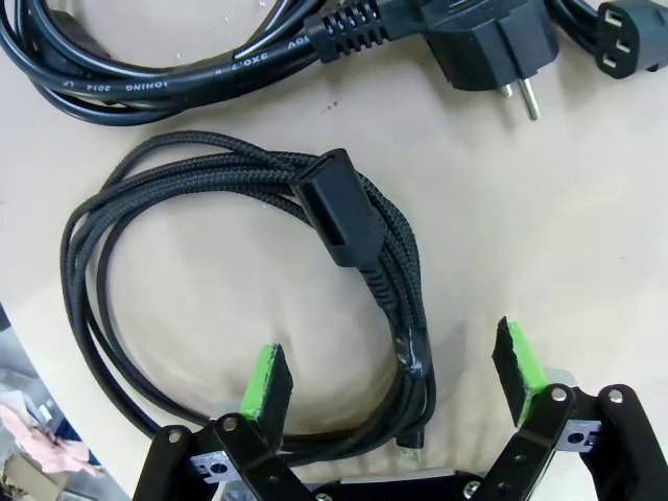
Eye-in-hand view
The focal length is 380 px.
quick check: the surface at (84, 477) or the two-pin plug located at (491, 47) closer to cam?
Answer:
two-pin plug located at (491, 47)
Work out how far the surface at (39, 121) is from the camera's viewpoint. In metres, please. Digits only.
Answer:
0.124
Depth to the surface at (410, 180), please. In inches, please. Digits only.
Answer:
5.0
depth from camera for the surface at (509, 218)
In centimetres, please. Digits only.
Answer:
13.0
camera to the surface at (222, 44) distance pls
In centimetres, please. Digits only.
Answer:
11.2
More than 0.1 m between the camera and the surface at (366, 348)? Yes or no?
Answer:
yes
